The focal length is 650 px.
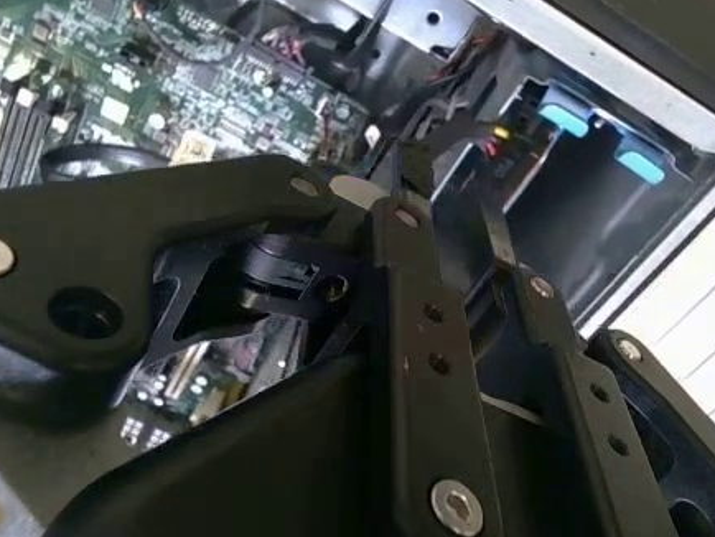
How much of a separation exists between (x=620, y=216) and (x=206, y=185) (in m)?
0.195

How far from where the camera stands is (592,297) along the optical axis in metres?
0.236

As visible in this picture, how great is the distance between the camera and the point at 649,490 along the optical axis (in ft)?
0.250

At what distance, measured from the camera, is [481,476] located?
2.74 inches

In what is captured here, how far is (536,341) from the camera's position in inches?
4.18

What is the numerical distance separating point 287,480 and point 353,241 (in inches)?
2.07

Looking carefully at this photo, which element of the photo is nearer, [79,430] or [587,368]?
[79,430]

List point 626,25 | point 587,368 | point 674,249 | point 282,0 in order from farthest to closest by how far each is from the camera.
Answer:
point 282,0 → point 674,249 → point 626,25 → point 587,368

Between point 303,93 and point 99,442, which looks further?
point 303,93

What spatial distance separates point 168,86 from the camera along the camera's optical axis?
0.351 m

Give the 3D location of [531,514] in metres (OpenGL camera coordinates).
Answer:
(0.020, -0.029, -0.076)

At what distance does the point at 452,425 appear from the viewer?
0.243ft

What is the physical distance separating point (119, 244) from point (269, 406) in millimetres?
26

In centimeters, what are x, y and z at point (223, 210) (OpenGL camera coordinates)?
(-1.9, 0.8, -9.4)

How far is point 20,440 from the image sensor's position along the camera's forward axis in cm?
6.6

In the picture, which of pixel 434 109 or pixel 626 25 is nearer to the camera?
pixel 626 25

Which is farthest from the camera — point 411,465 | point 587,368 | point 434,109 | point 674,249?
point 434,109

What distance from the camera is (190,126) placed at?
362 millimetres

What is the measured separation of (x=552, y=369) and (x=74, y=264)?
0.209ft

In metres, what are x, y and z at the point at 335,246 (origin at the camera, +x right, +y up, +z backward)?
(-0.004, 0.004, -0.109)

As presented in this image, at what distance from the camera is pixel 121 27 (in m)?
0.336

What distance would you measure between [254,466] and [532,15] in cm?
14.6
